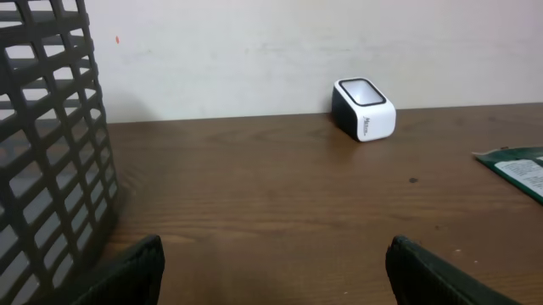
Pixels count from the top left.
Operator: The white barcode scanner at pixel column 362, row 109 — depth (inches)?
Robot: 19.4 inches
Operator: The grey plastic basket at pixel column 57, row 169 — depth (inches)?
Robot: 8.1 inches
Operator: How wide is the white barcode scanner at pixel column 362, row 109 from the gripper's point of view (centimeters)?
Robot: 12.0 centimeters
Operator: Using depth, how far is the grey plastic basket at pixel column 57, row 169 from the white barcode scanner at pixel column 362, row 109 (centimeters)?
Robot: 44.1 centimeters
